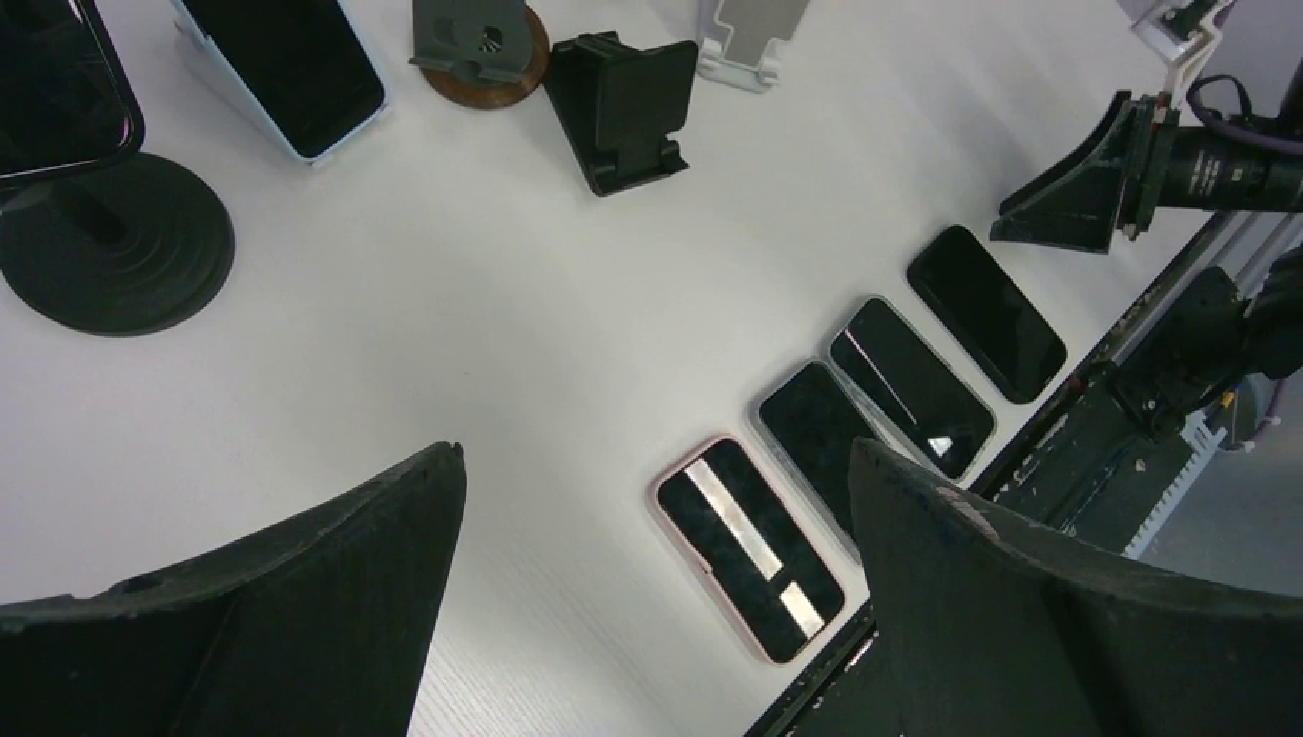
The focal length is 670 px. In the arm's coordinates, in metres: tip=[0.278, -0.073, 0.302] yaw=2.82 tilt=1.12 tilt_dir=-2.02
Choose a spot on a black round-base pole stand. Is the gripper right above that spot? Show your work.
Black round-base pole stand: at (120, 246)
Where the gripper would land: (548, 500)
Error right in the image ≈ -0.248 m
Error up in the image ≈ 0.141 m
Image right, in the arm's axes = (cos(yaw), sin(yaw)) = (cos(2.82), sin(2.82)) = (-0.949, 0.316)
Image up, in the arm's axes = (-sin(yaw), cos(yaw)) = (-0.316, -0.949)
Move = error right * image right + error up * image up = -0.248 * (-0.949, 0.316) + 0.141 * (-0.316, -0.949) = (0.191, -0.212) m
Goal = tip + move = (0.278, -0.073) + (0.191, -0.212) = (0.469, -0.285) m
Length of the move = sqrt(0.191^2 + (-0.212)^2) = 0.285 m
Lined up (within 0.02 m)? 0.285 >= 0.02, so no
